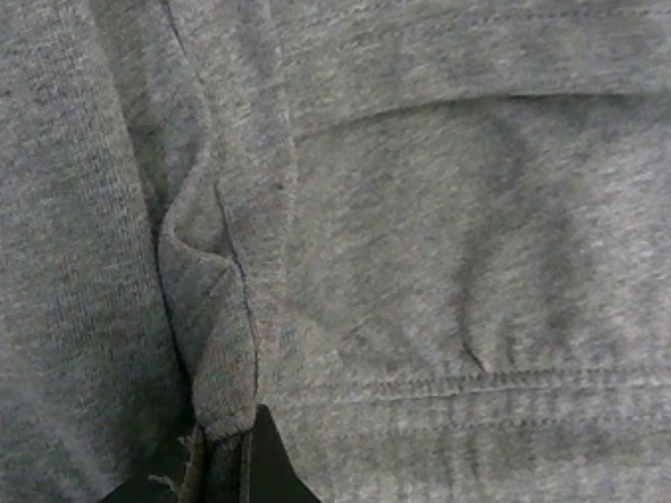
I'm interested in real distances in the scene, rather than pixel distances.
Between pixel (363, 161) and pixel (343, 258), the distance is 0.021 metres.
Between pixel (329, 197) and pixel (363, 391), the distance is 0.043 metres.
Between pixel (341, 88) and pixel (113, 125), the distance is 0.046 metres.
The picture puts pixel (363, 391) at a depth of 0.171 metres.
